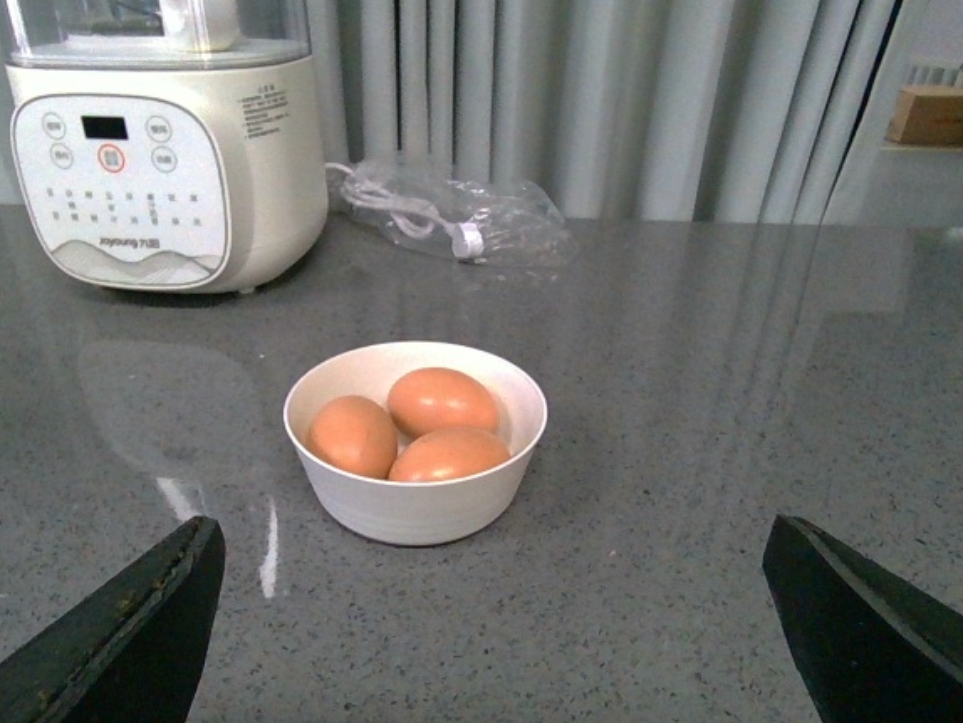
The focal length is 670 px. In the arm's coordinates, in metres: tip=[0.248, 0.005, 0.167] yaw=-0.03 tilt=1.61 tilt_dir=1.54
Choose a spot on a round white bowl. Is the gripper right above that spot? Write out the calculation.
Round white bowl: at (418, 497)
Spot straight below the gripper: below the image
Error right in the image ≈ -0.013 m
Error up in the image ≈ 0.133 m
Image right, in the arm's axes = (cos(yaw), sin(yaw)) = (cos(-0.03), sin(-0.03)) = (1.000, -0.030)
Image up, in the arm's axes = (-sin(yaw), cos(yaw)) = (0.030, 1.000)
Move = error right × image right + error up × image up = -0.013 × (1.000, -0.030) + 0.133 × (0.030, 1.000) = (-0.009, 0.133) m
Goal = tip + move = (0.248, 0.005) + (-0.009, 0.133) = (0.239, 0.138) m
Length of the move = √((-0.009)² + 0.133²) = 0.133 m
Lined up (within 0.02 m)? 0.133 ≥ 0.02, so no
